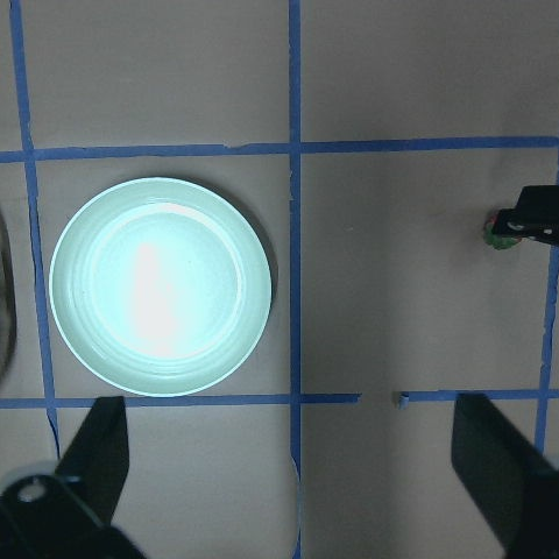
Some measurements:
Measured against the claw, the plate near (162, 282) lies left.
Along where the gripper points, the separation between its tips and the plate is 337mm.
